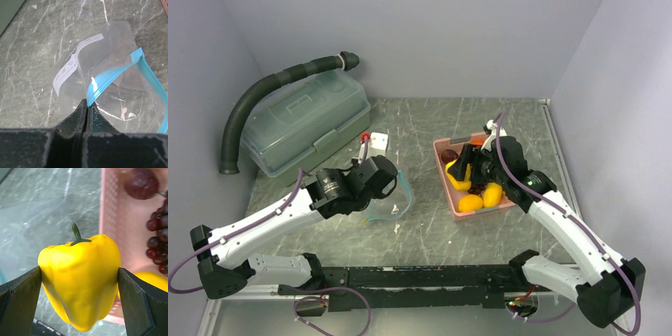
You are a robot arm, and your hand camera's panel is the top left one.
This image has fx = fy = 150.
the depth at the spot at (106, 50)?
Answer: 374 mm
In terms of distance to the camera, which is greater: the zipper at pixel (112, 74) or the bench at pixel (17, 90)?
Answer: the bench
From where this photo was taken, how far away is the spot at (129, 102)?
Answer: 363 mm
